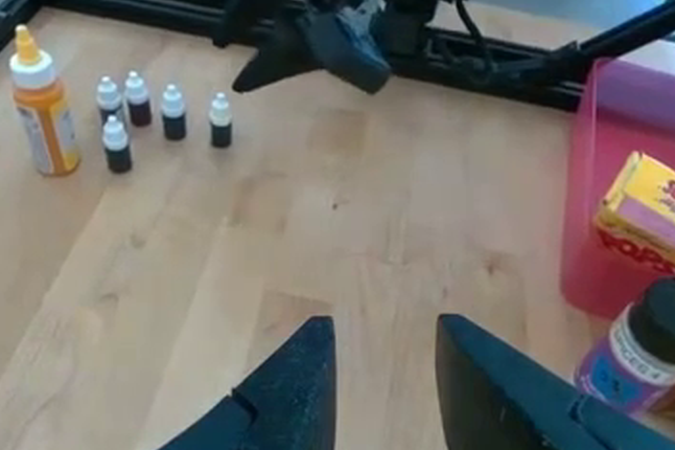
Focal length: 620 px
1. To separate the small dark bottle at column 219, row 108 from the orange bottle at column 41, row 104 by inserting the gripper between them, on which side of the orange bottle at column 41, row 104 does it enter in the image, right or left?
right
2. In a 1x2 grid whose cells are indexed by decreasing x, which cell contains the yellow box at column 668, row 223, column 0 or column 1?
column 0
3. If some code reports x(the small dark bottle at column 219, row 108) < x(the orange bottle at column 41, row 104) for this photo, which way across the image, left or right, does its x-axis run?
left
